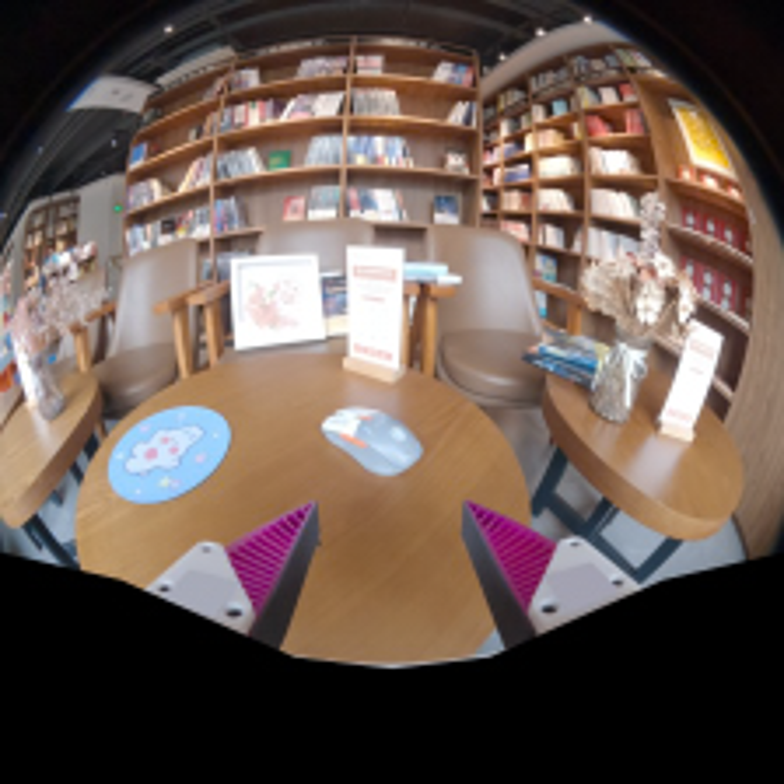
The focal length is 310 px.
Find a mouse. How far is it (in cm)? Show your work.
Pixel: (379, 442)
Opposite edges: (357, 457), (387, 418)
Size in the image = √((387 − 357)² + (457 − 418)²) = 49 px
True size ≈ 5.5 cm
Depth = focal length × true size / size in the image = 310 × 5.5 / 49 = 34.8 cm
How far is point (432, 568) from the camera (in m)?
0.226
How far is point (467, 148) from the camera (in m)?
1.589
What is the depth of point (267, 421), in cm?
39.5
